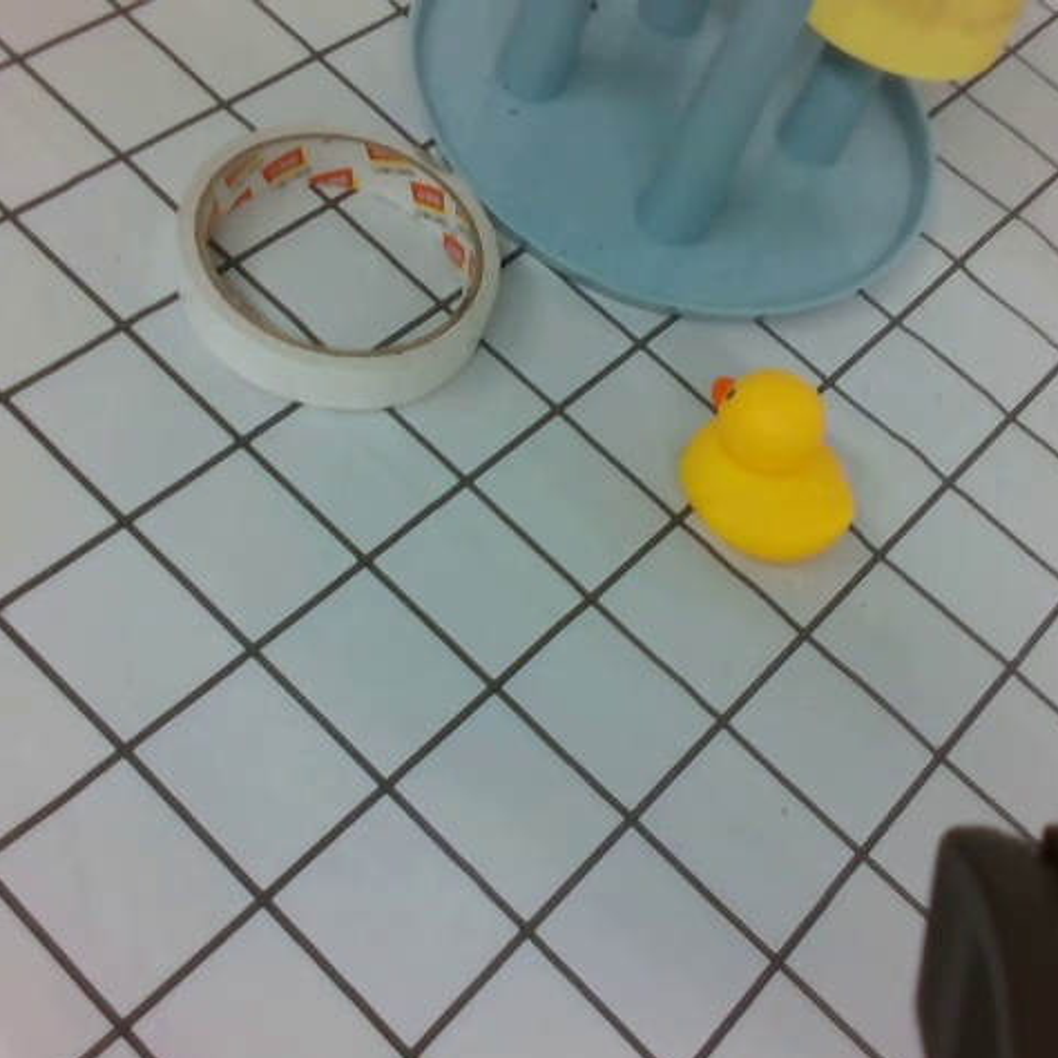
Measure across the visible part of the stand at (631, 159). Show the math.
Actual span ≈ 16.8 cm
Edges: (449, 159), (934, 159)
Apparent span = 934 − 449 = 485 px
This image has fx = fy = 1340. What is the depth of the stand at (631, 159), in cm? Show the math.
Distance from the camera = focal length × actual span ÷ apparent span = 1340 × 16.8 ÷ 485 = 46.4 cm
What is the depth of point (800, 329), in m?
0.426
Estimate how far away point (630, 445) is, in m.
0.390
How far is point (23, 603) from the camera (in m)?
0.326
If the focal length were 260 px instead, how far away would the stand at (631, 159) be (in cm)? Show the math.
Distance from the camera = focal length × actual span ÷ apparent span = 260 × 16.8 ÷ 485 = 9.0 cm
